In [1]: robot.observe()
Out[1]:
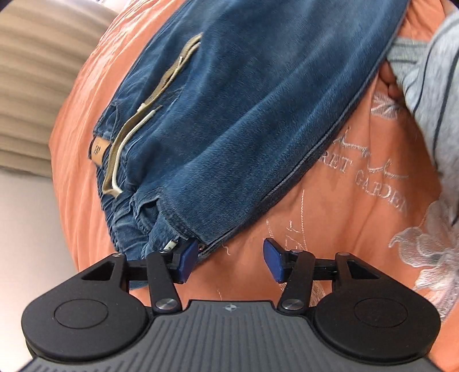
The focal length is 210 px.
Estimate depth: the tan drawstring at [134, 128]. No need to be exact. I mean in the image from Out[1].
It's 265 mm away.
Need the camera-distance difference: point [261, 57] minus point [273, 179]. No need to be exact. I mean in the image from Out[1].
25 mm farther.
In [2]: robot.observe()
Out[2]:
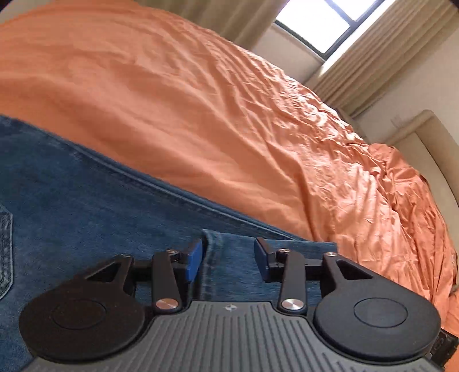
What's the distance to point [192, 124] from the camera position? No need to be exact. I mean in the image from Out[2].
304 mm or so.
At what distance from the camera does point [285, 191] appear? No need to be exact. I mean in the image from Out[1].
The camera is 154 mm from point [285, 191].
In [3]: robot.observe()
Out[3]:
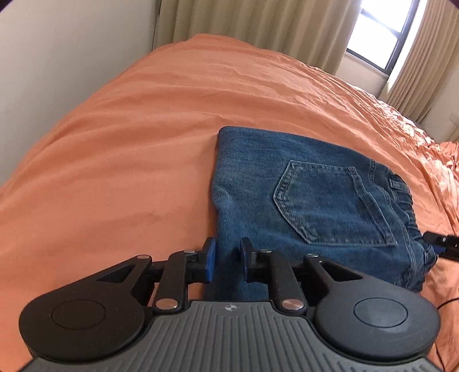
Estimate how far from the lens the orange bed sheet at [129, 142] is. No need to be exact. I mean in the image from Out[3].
Estimated at 242 mm.
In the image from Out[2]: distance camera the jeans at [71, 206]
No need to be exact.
That's 155 mm.
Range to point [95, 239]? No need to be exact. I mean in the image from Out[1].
Estimated at 306 mm.
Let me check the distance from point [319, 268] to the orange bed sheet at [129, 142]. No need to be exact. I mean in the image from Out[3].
Close to 252 mm.
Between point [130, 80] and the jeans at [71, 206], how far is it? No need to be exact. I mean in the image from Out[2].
Looks like 229 mm.
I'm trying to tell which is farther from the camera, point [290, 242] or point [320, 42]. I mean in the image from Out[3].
I think point [320, 42].
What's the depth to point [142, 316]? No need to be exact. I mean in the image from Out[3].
It's roughly 50 mm from the lens.
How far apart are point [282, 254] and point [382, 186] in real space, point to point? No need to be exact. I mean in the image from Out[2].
Looks like 823 mm.
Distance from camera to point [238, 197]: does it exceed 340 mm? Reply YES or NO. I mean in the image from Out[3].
NO.
